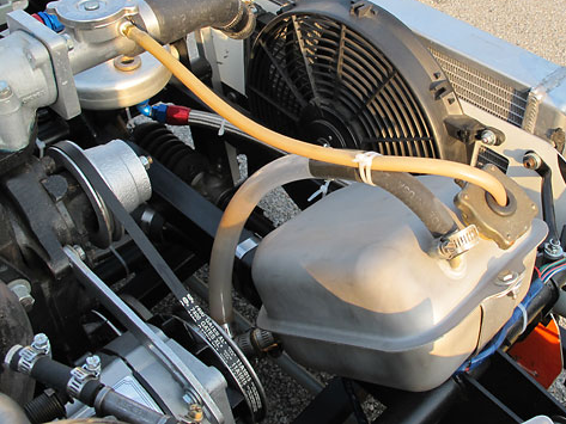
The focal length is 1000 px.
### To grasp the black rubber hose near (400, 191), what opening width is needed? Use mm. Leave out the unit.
22

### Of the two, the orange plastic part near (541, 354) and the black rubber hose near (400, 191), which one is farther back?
orange plastic part

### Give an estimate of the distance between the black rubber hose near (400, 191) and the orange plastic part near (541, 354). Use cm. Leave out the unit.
33.0

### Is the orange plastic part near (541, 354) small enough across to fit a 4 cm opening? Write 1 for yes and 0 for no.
0

